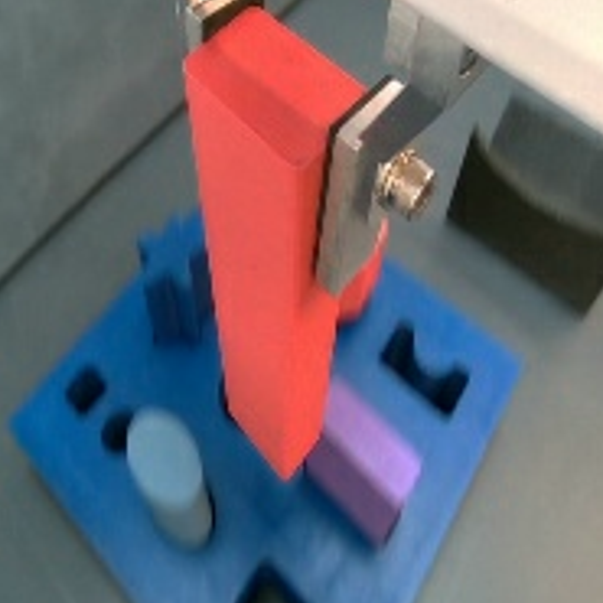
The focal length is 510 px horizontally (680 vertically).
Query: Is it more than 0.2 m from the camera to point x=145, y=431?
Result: Yes.
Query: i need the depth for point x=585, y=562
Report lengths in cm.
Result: 33.3 cm.
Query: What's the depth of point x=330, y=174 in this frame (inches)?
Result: 4.8 in.
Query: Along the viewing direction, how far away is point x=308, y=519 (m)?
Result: 0.283 m.
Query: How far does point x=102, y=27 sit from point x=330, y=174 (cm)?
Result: 40.2 cm.
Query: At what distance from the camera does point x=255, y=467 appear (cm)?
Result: 29.4 cm.
